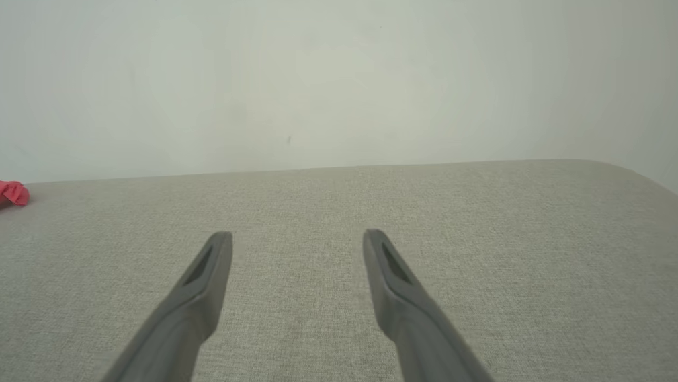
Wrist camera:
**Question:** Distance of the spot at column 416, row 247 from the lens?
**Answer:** About 26.8 centimeters

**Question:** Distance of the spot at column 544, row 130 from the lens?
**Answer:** About 57.6 centimeters

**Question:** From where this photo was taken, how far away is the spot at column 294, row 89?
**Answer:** About 57.1 centimeters

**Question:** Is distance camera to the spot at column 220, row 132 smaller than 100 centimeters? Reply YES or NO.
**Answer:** YES

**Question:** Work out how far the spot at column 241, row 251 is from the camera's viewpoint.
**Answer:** About 27.1 centimeters

